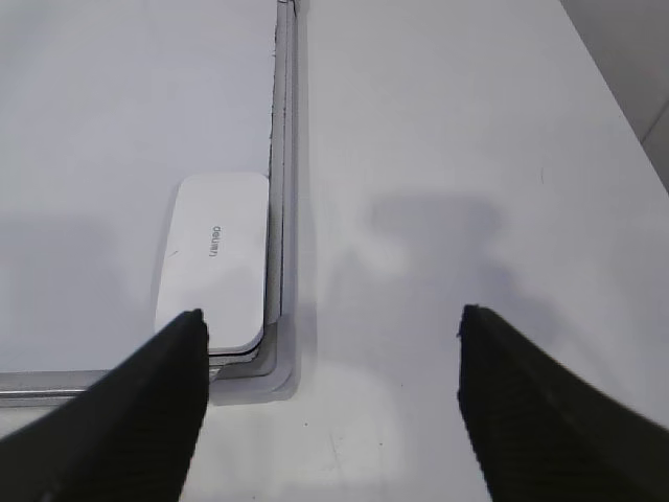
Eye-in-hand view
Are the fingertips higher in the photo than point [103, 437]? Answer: Yes
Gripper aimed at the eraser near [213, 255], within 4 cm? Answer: No
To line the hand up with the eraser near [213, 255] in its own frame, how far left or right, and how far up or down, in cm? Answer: 6.9 cm left; 6.8 cm down
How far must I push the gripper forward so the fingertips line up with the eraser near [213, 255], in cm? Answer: 17.9 cm
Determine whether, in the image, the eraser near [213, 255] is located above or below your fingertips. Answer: Above
